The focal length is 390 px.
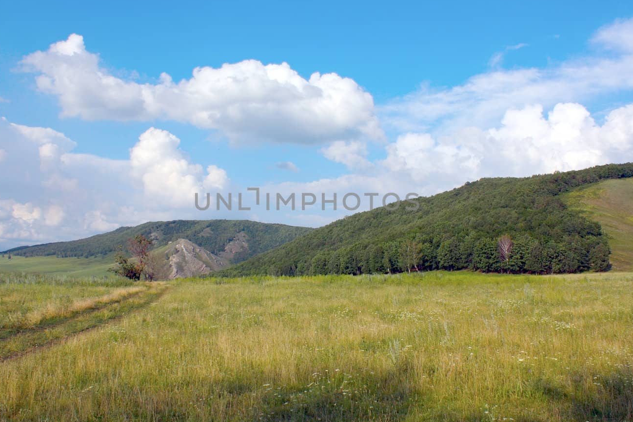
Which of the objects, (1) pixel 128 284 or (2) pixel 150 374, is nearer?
(2) pixel 150 374

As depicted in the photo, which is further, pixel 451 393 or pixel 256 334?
pixel 256 334

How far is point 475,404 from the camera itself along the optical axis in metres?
5.40

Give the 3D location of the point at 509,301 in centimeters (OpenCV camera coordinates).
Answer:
(793, 372, 1651)

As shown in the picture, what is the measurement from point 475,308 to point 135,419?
12.6 metres

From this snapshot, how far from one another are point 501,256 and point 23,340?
248 feet

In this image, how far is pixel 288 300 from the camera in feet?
69.3

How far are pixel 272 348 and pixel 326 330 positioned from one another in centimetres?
284

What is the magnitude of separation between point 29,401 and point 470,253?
79.6 m

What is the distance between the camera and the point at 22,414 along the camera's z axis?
530cm

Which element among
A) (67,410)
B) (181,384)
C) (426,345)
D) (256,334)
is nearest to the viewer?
(67,410)

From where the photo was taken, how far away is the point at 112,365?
7865mm

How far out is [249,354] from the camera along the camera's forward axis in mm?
8200

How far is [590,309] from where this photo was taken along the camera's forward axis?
13.2 metres

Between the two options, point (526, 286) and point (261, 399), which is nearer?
point (261, 399)

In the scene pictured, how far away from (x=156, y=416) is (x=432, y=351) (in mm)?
5342

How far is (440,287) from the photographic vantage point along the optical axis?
29.4m

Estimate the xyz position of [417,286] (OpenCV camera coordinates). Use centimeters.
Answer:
(788, 593, 3129)

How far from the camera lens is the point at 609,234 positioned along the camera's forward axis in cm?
7871

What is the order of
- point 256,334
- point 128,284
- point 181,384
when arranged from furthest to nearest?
point 128,284
point 256,334
point 181,384

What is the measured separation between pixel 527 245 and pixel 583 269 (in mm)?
9015

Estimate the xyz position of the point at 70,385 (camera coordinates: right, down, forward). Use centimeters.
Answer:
(-407, 289, 646)

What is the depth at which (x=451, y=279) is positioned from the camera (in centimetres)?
3375
